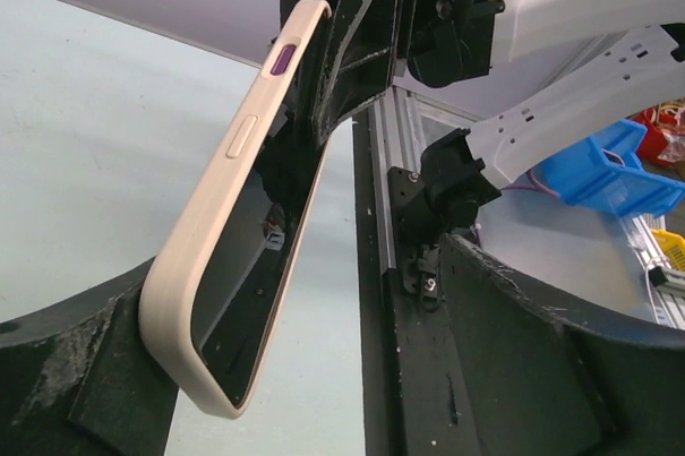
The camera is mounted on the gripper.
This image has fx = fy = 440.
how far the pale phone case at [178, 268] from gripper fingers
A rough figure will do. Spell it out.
six centimetres

